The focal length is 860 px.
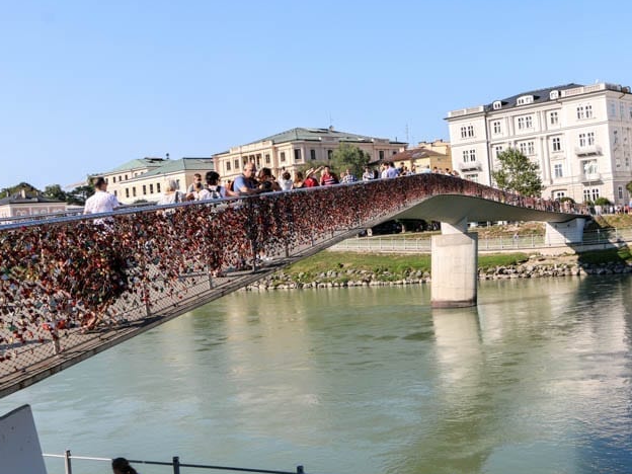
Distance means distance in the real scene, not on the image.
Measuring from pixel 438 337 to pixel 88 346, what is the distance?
967 inches

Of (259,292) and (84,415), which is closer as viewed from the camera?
(84,415)

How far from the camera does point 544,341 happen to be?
2981 centimetres

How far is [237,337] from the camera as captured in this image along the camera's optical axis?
37.3 m

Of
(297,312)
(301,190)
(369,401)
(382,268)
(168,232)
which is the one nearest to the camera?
(168,232)

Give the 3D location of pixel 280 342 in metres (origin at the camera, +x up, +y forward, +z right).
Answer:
(-4.23, 34.48, -1.43)

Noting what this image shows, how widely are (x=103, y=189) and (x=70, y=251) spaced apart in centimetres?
143

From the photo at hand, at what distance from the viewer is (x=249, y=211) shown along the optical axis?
15.3 metres

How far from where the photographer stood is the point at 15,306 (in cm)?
912

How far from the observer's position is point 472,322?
122 ft

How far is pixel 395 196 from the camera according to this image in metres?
28.2

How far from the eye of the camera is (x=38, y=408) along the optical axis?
24.6 metres

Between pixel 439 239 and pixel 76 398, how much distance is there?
23652 mm

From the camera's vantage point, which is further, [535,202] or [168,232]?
[535,202]

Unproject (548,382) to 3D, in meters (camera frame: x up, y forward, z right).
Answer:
(-3.92, 23.08, 6.27)

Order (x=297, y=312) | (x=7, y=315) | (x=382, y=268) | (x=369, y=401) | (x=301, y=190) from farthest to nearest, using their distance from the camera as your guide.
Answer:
(x=382, y=268)
(x=297, y=312)
(x=369, y=401)
(x=301, y=190)
(x=7, y=315)

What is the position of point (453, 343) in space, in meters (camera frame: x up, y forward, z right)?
(-3.92, 31.48, 5.03)

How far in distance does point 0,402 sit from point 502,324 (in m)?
19.4

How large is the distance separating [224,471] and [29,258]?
9190mm

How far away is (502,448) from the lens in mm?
17431

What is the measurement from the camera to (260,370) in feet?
92.7

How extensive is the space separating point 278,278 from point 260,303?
43.8 feet

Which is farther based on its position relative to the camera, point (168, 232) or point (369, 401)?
point (369, 401)
